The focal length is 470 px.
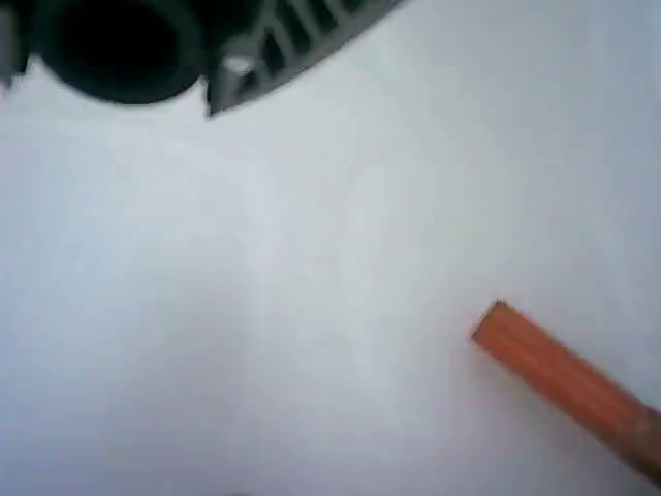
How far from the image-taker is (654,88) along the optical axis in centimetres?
16.0

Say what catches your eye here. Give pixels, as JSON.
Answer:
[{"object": "black sleeve", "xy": [118, 42]}]

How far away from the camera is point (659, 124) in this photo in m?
0.165
